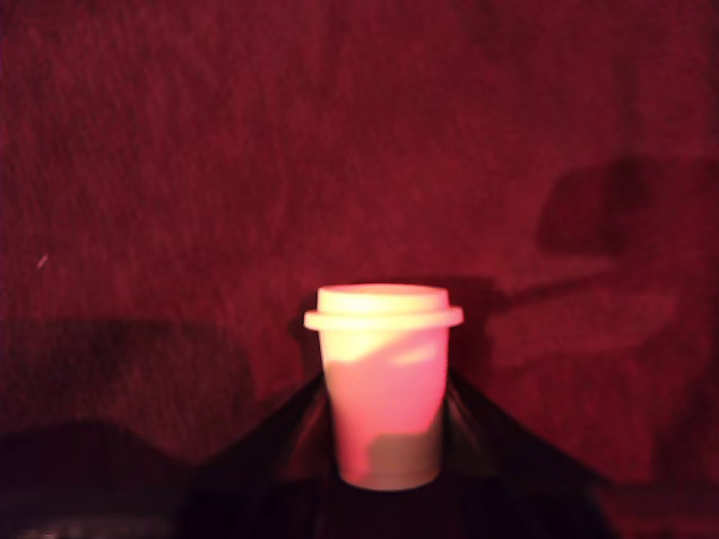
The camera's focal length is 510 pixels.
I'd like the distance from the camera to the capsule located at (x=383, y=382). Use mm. That's 103 mm.
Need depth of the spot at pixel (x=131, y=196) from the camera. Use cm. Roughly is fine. Maybe 14 cm.
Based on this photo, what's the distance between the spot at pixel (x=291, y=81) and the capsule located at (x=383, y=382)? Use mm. Best guess: 90 mm.
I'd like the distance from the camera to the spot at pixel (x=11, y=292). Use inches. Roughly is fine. 5 in from the camera.
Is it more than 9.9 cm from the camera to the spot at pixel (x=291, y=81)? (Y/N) Y
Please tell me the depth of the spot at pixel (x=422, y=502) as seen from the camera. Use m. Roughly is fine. It's roughly 0.13 m from the lens.
